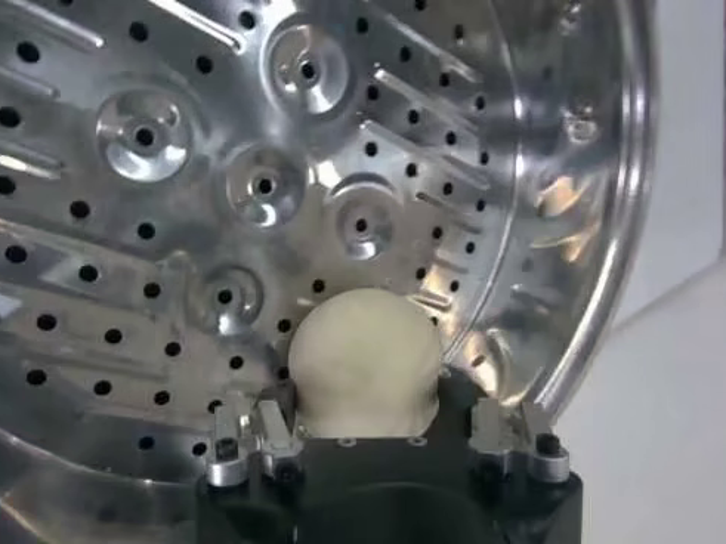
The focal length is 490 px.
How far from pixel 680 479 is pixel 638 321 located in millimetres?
216

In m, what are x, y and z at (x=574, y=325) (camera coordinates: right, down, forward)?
(0.106, 0.027, 0.246)

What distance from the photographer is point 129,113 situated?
17.7 cm

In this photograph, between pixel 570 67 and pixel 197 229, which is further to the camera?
pixel 570 67

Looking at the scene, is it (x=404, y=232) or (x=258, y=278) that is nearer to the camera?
(x=258, y=278)

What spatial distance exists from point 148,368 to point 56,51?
121 mm

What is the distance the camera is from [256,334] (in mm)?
223

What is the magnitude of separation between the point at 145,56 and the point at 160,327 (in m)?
0.103

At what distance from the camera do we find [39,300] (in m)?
0.172

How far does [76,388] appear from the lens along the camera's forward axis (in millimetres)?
199

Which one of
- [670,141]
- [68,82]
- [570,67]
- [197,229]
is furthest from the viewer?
[670,141]

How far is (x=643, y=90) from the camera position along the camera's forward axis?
0.729 feet

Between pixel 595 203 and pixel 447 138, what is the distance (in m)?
0.077

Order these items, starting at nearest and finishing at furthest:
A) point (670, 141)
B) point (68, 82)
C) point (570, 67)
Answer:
point (68, 82), point (570, 67), point (670, 141)

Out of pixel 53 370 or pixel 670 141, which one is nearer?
pixel 53 370

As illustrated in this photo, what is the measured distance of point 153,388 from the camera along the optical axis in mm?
224

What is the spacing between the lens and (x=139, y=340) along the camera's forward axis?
0.192 meters

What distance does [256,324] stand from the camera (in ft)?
0.717

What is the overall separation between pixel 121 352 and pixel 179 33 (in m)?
0.125

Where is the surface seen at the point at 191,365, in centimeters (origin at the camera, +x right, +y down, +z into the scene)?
(-8.2, 4.5, 22.9)

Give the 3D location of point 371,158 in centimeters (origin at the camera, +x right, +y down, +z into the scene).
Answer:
(0.4, -5.2, 22.7)

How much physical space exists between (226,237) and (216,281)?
19mm

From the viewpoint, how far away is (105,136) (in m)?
0.175
